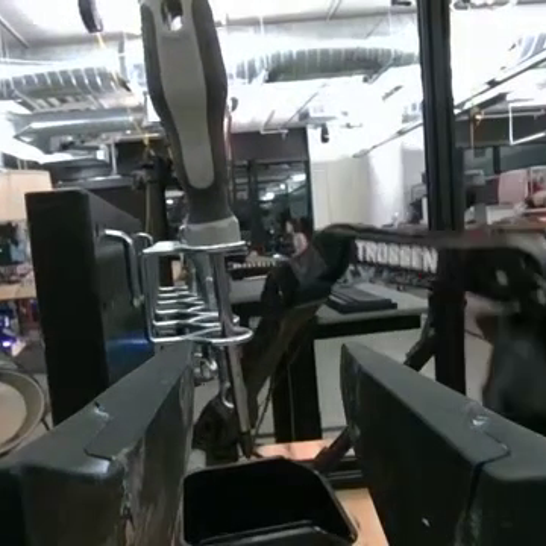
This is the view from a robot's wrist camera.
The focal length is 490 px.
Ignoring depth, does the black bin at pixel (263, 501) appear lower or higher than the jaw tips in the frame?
lower
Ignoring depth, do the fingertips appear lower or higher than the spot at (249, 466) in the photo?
higher
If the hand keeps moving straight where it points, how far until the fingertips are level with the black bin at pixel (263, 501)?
0.202 meters
